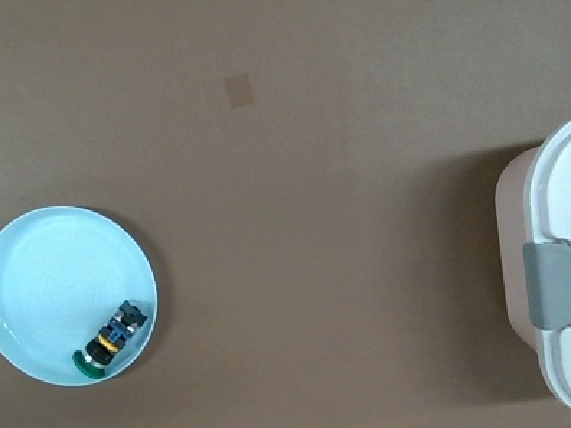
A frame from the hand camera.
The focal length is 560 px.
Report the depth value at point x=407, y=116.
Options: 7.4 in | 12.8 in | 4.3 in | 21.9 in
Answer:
21.9 in
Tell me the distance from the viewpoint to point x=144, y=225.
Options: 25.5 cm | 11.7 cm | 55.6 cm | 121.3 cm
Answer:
55.6 cm
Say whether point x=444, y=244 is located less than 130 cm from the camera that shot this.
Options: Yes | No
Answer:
Yes
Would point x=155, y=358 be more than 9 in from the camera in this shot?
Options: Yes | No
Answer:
Yes
